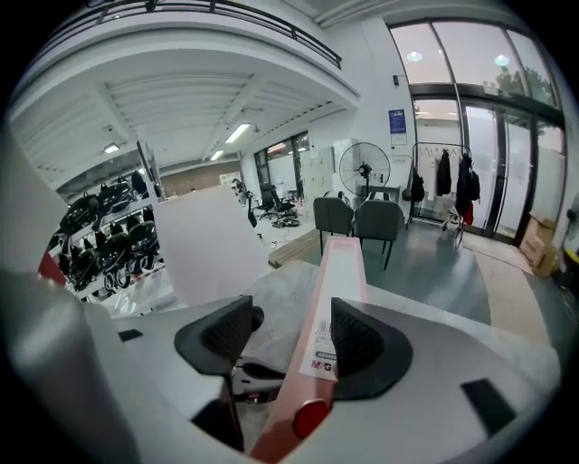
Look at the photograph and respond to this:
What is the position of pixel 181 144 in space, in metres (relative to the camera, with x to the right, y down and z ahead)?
(-3.104, -2.405, 2.834)

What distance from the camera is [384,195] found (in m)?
1.12

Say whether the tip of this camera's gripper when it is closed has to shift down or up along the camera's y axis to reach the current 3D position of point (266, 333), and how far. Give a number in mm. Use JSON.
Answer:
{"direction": "down", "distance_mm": 220}

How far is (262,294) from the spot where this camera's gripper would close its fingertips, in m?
0.38

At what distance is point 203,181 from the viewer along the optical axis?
4.55 meters

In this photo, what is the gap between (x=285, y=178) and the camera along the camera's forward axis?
4.70 m

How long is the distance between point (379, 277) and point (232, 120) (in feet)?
13.12

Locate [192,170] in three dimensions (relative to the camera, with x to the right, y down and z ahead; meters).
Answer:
(-3.797, -2.262, 4.290)

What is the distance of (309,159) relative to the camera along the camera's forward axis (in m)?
2.97

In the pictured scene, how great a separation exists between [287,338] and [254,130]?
367.8 centimetres

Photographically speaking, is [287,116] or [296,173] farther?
[296,173]

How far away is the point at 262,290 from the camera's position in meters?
0.45

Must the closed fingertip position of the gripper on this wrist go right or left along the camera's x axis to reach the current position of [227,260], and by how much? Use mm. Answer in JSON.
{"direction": "left", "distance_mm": 99}

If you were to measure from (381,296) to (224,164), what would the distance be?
19.768 ft

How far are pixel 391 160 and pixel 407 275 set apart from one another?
6.875 ft

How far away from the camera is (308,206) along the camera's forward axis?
3.54 meters

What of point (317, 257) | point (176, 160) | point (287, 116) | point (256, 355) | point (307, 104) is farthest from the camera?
point (176, 160)

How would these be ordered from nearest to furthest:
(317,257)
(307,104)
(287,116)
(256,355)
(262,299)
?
1. (256,355)
2. (262,299)
3. (317,257)
4. (307,104)
5. (287,116)

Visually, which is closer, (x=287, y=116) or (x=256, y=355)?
(x=256, y=355)

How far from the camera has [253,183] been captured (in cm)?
518.8

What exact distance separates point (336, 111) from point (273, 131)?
221.0 cm

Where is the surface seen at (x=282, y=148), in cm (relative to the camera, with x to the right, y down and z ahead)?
(-31.7, -281.5, 427.7)

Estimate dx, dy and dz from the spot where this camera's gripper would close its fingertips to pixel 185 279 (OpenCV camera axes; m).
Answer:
(-0.167, 0.027, 0.076)

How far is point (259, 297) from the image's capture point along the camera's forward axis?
16.69 inches

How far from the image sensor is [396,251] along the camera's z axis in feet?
5.34

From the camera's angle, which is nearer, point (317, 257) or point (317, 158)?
point (317, 257)

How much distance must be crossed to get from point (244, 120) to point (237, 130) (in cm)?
59.0
